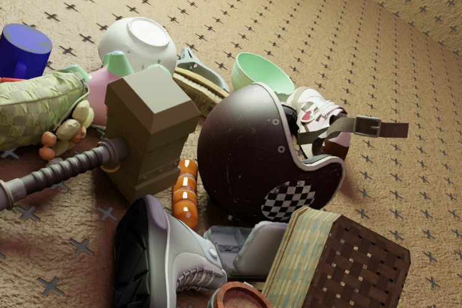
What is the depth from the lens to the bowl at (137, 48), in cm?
106.9
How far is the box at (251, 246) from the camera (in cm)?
89.3
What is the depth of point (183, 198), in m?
0.879
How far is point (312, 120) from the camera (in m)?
1.229
